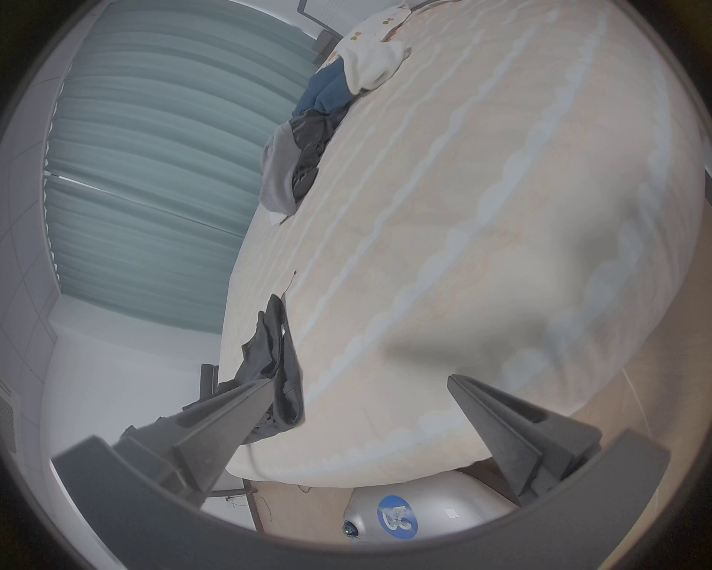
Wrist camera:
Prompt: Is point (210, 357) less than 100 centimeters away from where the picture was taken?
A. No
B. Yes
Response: A

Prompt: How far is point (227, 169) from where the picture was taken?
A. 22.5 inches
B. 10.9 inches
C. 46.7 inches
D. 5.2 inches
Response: C

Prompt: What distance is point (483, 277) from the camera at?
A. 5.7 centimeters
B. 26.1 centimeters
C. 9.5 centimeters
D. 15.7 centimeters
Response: C

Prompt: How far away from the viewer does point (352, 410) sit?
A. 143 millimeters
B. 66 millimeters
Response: A

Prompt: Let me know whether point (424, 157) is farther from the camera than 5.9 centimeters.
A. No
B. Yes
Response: B

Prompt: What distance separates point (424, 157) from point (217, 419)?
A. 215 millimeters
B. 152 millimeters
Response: A

